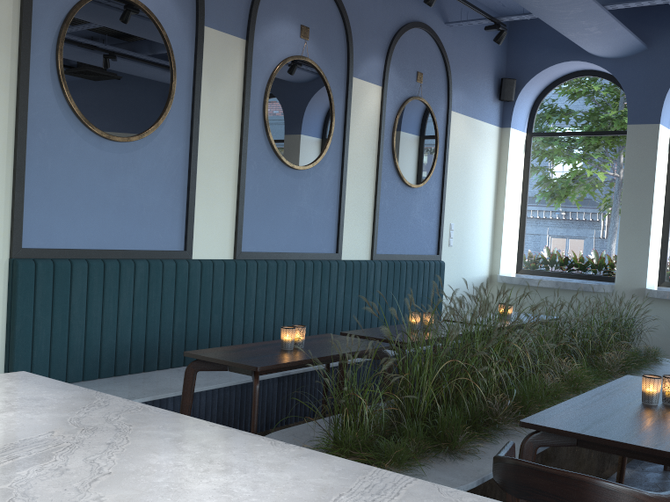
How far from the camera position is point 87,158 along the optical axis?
4.44 m

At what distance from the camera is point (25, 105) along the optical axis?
13.4 ft

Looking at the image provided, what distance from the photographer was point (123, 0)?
456cm

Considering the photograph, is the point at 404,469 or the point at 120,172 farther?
the point at 120,172

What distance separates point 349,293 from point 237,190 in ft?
5.14

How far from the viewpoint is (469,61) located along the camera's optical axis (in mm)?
8227

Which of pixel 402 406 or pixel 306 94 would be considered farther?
pixel 306 94

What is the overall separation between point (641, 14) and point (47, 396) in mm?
8184

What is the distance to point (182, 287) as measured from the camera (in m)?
5.00

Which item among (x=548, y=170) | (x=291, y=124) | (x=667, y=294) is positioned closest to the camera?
(x=291, y=124)

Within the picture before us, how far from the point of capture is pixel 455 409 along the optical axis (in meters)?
3.37

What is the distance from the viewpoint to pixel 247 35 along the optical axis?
5.44 metres

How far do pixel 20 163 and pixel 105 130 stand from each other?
0.59 m

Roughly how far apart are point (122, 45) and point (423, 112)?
3592mm

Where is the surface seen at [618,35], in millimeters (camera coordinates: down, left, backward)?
(-2058, -2710, -7516)

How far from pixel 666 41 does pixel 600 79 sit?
966mm

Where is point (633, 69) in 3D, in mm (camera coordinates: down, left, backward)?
(-1883, -3105, -8175)

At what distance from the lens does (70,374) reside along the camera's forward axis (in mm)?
4351

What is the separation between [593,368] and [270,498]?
4.76 m

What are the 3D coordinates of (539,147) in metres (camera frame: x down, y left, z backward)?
(-1.22, -2.42, -9.26)

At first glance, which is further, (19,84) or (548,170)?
(548,170)

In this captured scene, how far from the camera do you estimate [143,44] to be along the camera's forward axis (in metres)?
4.70

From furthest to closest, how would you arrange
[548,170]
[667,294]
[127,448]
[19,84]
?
[548,170]
[667,294]
[19,84]
[127,448]
